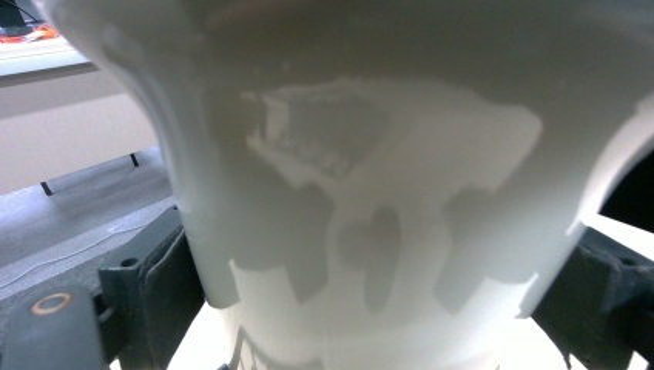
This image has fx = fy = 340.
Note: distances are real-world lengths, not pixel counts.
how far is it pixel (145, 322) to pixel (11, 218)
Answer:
202.8 centimeters
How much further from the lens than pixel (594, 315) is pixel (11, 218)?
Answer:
145.3 centimeters
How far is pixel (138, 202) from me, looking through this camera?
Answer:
161.0 centimeters
